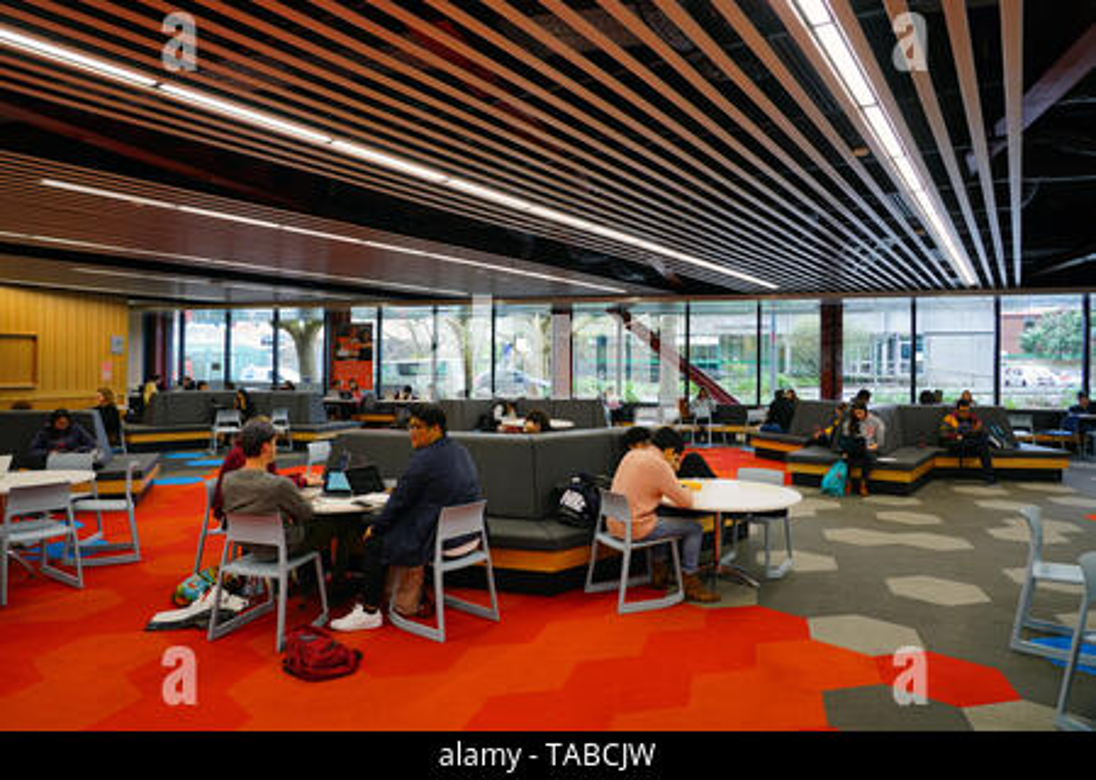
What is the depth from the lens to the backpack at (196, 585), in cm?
465.0
